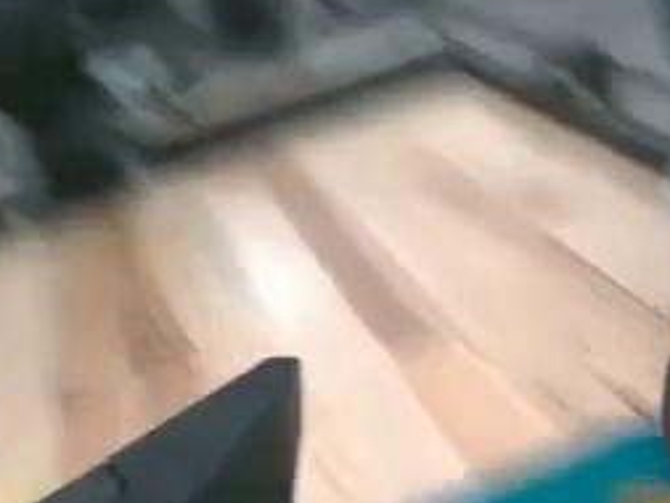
Question: Range to pixel (313, 499) (millimetres)?
Answer: Maybe 382 millimetres.

Question: Depth estimate for pixel (125, 435), please. I need it in millimetres.
Answer: About 457 millimetres.

Question: depth of pixel (11, 311) relative to pixel (454, 321), how much more
I need it in millimetres.
Answer: Something like 140 millimetres.

Question: Distance between pixel (11, 311) and pixel (454, 321) please
I need it in millimetres.
Answer: That's roughly 322 millimetres.

Question: Check whether the distance from the camera to pixel (406, 398) is below 1000 millimetres.
Answer: Yes

Question: What distance separates pixel (289, 176) from the camera (millimetres)?
Answer: That's 708 millimetres.

Question: Work out how far pixel (59, 303) is from the camera's viewpoint. I need it in millimetres.
Answer: 609 millimetres from the camera.

Question: How far is pixel (406, 398) away from pixel (313, 499) (millimetres)?
Answer: Around 73 millimetres, point to point.

